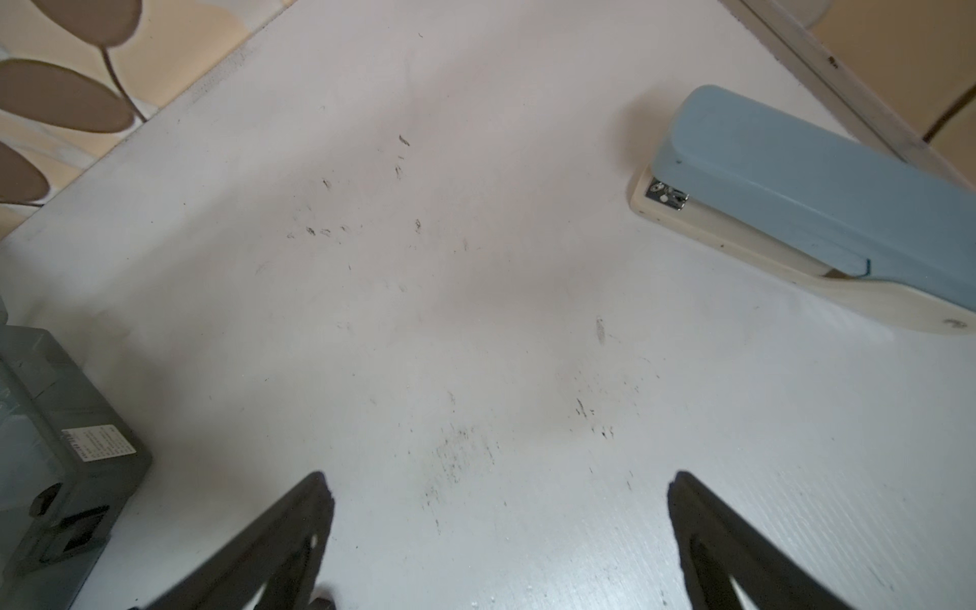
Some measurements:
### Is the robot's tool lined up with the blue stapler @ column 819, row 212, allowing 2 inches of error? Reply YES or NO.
NO

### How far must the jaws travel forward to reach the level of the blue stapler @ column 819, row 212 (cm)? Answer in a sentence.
The approach-axis offset between the TCP and the blue stapler @ column 819, row 212 is 7.4 centimetres.

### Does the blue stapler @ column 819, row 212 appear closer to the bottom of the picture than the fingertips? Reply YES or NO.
NO.

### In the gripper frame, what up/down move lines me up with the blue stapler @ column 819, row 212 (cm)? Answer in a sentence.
The up/down move of the end effector in its own frame that lines it up with the blue stapler @ column 819, row 212 is 5.6 centimetres up.

